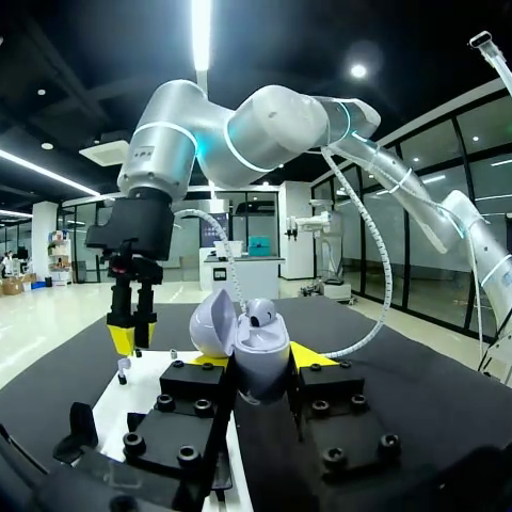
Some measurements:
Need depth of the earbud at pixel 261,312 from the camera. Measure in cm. 10.8 cm
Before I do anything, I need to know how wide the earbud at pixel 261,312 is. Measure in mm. 15 mm
